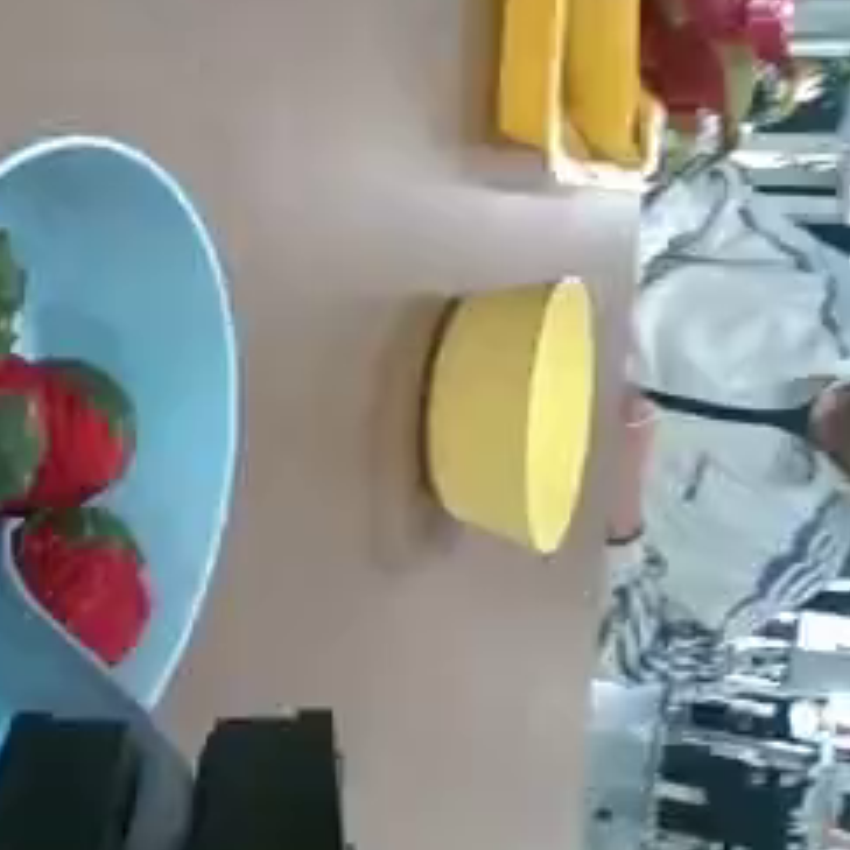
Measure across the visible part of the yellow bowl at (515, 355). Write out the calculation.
Real size ≈ 10.0 cm
Opposite edges: (510, 292), (510, 536)
Size in the image = 536 - 292 = 244 px
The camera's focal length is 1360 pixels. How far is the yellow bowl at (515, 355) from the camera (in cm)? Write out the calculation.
Depth = focal length · real size / size in the image = 1360 · 10.0 / 244 = 55.7 cm
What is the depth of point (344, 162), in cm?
45.9
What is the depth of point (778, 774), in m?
5.558
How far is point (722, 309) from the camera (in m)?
1.585
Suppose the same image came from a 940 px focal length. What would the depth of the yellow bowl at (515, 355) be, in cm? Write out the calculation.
Depth = focal length · real size / size in the image = 940 · 10.0 / 244 = 38.5 cm
